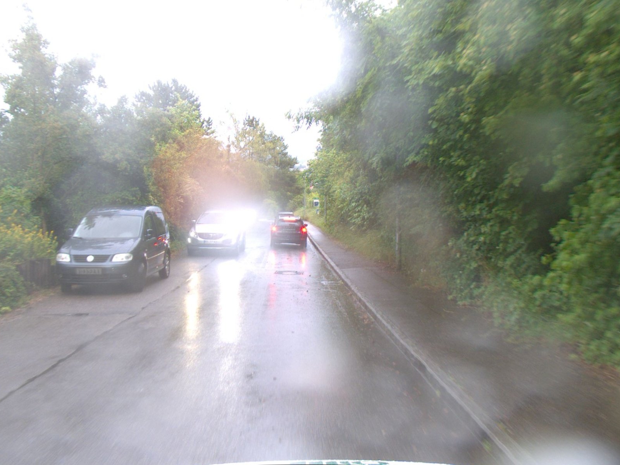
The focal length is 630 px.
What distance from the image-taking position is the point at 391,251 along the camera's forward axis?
19462 mm

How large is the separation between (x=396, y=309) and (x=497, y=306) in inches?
72.2

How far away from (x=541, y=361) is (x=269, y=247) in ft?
76.1

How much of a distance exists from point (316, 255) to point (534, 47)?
20679mm

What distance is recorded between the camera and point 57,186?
1877 centimetres

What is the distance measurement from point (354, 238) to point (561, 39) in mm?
20822

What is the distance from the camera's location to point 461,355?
6.49 metres

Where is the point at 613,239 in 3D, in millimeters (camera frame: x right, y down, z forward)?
(2880, 62, 5939)

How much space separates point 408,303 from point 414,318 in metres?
1.40

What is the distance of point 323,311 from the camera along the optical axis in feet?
34.9

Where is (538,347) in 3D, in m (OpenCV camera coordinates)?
(2.48, 1.18, 6.80)

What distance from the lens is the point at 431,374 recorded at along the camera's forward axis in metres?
6.32

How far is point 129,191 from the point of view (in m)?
17.8

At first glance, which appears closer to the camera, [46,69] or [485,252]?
[485,252]

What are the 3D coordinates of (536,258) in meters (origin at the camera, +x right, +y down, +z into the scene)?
(3.05, 0.33, 8.43)

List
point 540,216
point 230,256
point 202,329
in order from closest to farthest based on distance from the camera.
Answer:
point 202,329 < point 540,216 < point 230,256

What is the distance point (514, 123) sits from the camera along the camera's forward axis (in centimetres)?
780

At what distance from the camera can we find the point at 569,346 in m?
6.75

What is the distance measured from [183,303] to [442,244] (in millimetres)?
4993

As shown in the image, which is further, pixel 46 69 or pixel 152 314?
pixel 46 69

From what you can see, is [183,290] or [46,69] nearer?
[183,290]

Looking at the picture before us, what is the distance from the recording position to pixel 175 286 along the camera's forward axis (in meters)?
13.9

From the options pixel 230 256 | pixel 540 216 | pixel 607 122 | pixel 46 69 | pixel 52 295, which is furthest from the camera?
pixel 230 256
